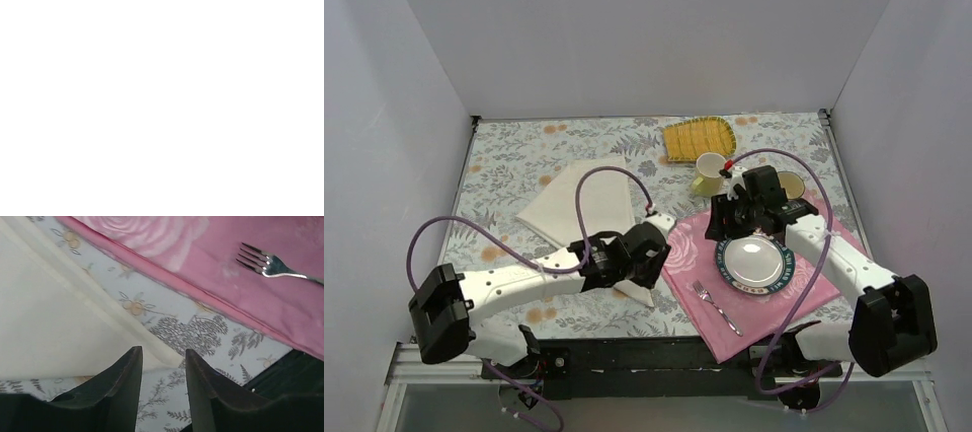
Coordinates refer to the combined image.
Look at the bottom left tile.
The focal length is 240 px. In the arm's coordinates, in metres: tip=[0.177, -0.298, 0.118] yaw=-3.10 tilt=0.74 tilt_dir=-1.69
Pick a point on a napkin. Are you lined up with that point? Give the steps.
Napkin: at (41, 315)
Where the gripper would land if lowered straight down: (150, 327)
Offset right in the picture ~ -0.106 m
Offset up in the picture ~ 0.013 m
Picture right, in the arm's axes = (cos(yaw), sin(yaw)) = (cos(-3.10), sin(-3.10)) = (-0.999, -0.042)
Picture up, in the arm's axes = (-sin(yaw), cos(yaw)) = (0.042, -0.999)
Move = offset right * picture right + offset up * picture up = -0.106 * (-0.999, -0.042) + 0.013 * (0.042, -0.999) = (0.106, -0.009) m
New position = tip + move = (0.177, -0.298) + (0.106, -0.009) = (0.283, -0.307) m
Length of the move = sqrt(0.106**2 + (-0.009)**2) = 0.106 m
Lined up (within 0.02 m)? 0.106 >= 0.02, so no
